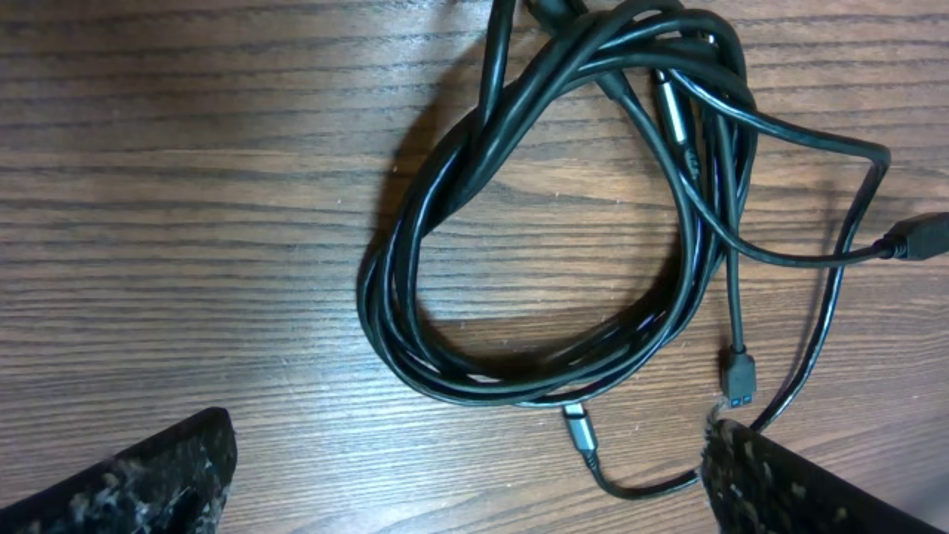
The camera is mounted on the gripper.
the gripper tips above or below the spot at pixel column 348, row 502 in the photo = above
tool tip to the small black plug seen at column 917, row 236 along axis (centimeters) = 9.9
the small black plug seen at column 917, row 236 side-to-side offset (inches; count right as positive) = 6.7
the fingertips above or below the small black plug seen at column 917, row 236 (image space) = below
